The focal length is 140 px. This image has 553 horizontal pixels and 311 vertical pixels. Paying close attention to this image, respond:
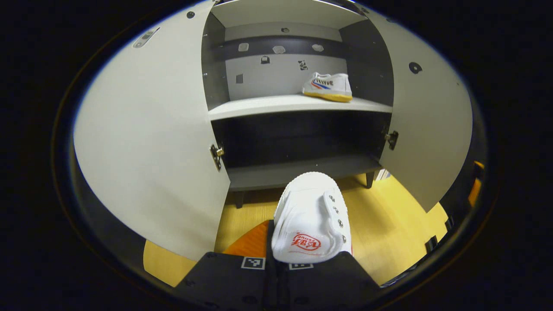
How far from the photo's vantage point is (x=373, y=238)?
0.23 metres

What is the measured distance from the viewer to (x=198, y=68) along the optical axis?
173 mm

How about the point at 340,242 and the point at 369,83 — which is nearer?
the point at 340,242

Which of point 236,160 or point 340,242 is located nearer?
point 340,242

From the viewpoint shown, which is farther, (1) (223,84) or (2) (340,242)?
(1) (223,84)

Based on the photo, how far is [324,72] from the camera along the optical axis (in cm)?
43.2

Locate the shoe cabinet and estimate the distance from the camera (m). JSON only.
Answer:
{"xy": [302, 138], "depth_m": 0.551}

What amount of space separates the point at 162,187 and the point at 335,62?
2.204 feet

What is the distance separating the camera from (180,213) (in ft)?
0.43

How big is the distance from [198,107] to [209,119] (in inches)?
1.87

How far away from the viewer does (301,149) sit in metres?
0.47

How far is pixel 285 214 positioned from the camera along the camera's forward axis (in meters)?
0.12

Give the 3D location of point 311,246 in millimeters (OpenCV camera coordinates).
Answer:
(25, 75, 78)

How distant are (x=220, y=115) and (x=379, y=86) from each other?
0.45 m

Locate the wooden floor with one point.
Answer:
(389,224)

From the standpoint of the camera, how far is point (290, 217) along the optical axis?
11.3 cm

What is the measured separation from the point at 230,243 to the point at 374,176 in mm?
573

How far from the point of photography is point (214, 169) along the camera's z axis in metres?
0.26

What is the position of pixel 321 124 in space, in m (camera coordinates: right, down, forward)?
(0.190, -0.154, 0.545)

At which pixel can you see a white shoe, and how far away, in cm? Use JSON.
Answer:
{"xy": [312, 218], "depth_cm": 10.8}
